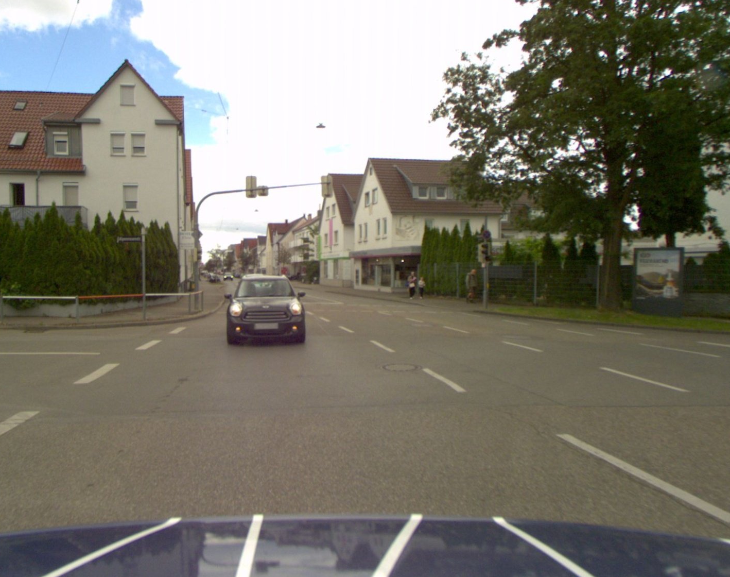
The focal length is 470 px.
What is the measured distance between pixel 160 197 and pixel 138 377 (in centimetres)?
1886

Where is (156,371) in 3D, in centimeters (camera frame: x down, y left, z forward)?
(149, 377, 781)

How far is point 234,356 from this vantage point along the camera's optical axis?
9355mm

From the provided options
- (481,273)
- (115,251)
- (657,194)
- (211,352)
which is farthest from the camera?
(481,273)

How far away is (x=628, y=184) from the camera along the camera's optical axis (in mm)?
18776

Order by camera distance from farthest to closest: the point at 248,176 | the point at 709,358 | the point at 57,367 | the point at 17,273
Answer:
the point at 248,176 > the point at 17,273 > the point at 709,358 > the point at 57,367

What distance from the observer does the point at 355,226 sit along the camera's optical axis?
49.9 metres

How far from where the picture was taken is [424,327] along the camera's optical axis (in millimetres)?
15375

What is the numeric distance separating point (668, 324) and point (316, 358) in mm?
13676

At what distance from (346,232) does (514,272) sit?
26.1 metres

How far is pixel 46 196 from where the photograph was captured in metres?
21.5

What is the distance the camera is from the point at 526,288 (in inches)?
1001

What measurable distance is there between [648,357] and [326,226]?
4712 cm

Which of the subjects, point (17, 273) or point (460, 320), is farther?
point (460, 320)

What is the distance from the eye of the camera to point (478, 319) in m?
19.4

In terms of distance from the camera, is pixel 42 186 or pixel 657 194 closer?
pixel 657 194

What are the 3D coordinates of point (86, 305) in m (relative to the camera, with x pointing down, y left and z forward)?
(0.57, 9.25, 13.91)

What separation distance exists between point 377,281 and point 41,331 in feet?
102

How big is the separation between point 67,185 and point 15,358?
17.6 meters

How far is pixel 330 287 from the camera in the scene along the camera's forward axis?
4840 centimetres

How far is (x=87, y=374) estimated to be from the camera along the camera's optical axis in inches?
287

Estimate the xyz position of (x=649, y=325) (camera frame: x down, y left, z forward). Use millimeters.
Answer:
(1180, -8777, 17714)

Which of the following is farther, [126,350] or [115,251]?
[115,251]
